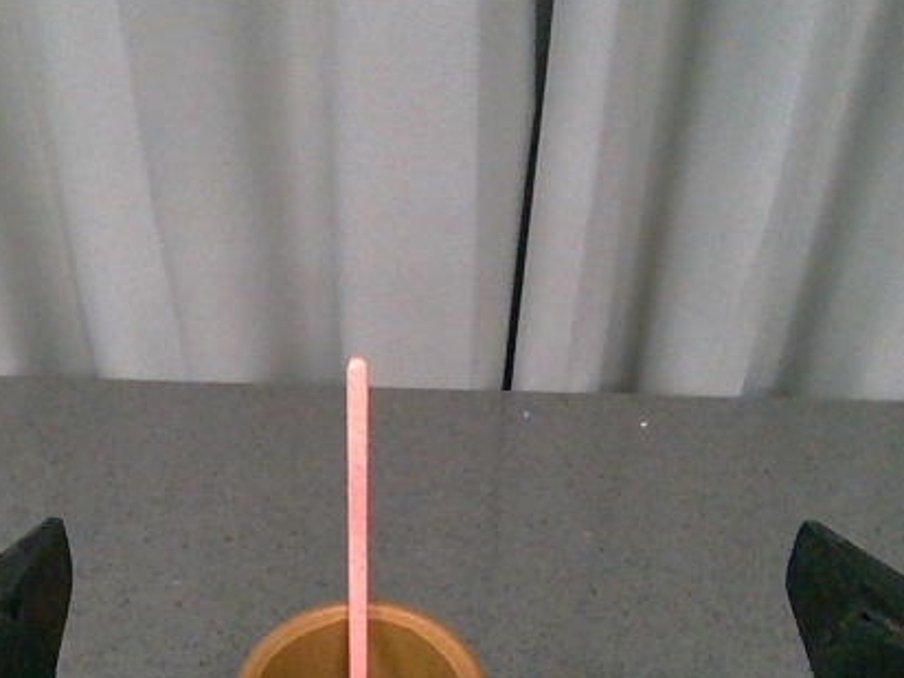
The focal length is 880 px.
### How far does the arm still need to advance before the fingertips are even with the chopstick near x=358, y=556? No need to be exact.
5 in

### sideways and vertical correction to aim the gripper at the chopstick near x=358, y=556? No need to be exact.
left 0 in, then down 5 in

